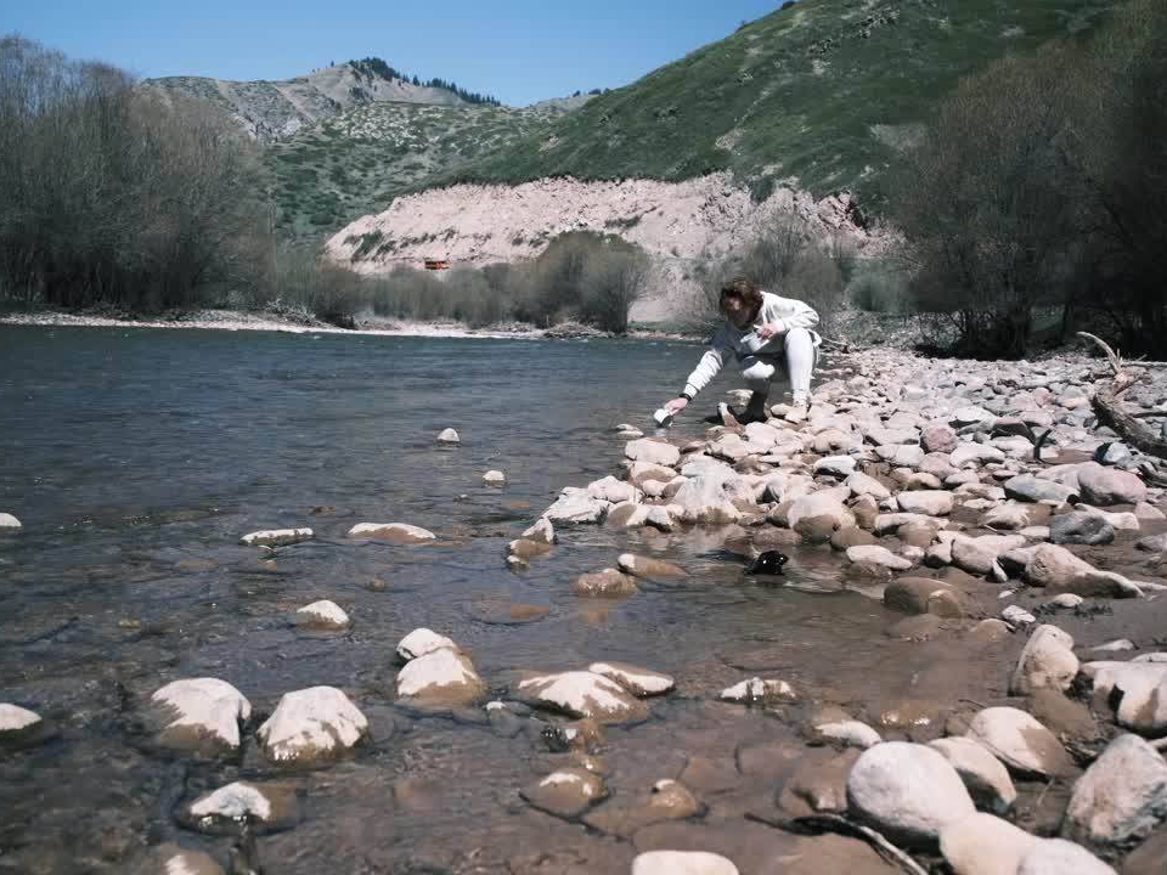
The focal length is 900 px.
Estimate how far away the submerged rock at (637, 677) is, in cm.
299.6
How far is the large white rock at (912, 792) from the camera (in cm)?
204.7
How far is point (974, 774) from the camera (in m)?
2.19
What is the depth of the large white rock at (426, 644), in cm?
322.1
